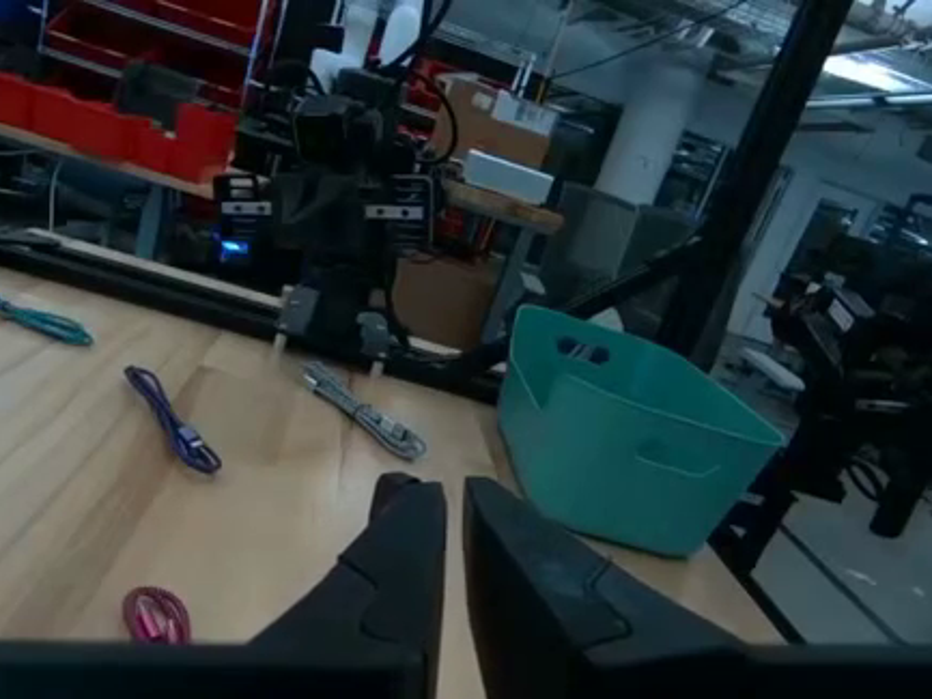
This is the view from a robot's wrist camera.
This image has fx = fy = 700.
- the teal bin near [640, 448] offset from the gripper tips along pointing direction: 367 millimetres
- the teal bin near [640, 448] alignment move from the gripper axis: right 164 millimetres, down 155 millimetres
